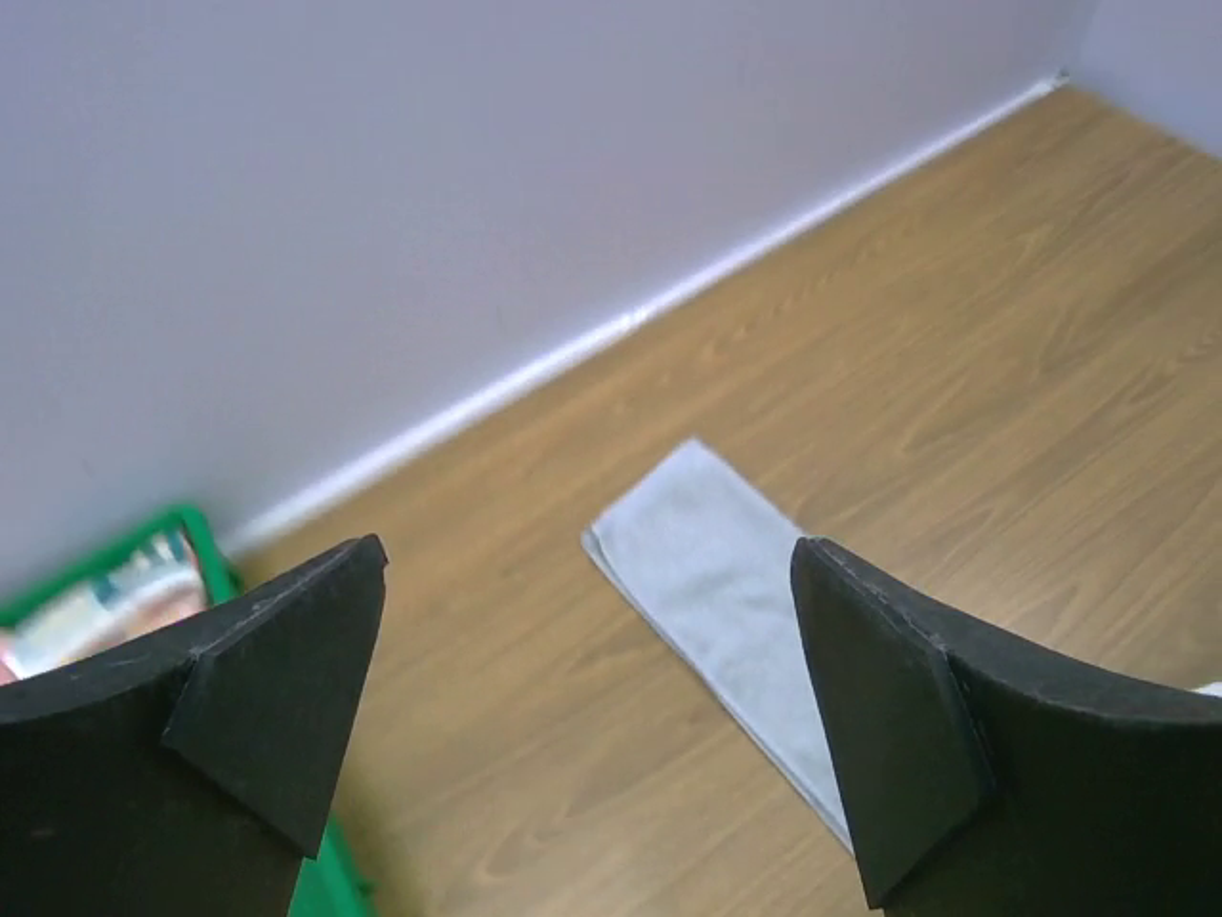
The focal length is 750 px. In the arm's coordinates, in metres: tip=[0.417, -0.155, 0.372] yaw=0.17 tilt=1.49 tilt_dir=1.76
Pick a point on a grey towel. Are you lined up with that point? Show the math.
Grey towel: at (694, 545)
Spot straight below the gripper: (695, 832)
Offset right in the picture: about 0.011 m
Offset up in the picture: about 0.190 m
Picture right, in the arm's axes = (cos(yaw), sin(yaw)) = (cos(0.17), sin(0.17)) = (0.986, 0.169)
Picture up, in the arm's axes = (-sin(yaw), cos(yaw)) = (-0.169, 0.986)
Move = offset right * picture right + offset up * picture up = 0.011 * (0.986, 0.169) + 0.190 * (-0.169, 0.986) = (-0.021, 0.189) m
New position = tip + move = (0.417, -0.155) + (-0.021, 0.189) = (0.396, 0.034) m
Distance to move = sqrt((-0.021)^2 + 0.189^2) = 0.190 m
Lined up (within 0.02 m)? 0.190 >= 0.02, so no
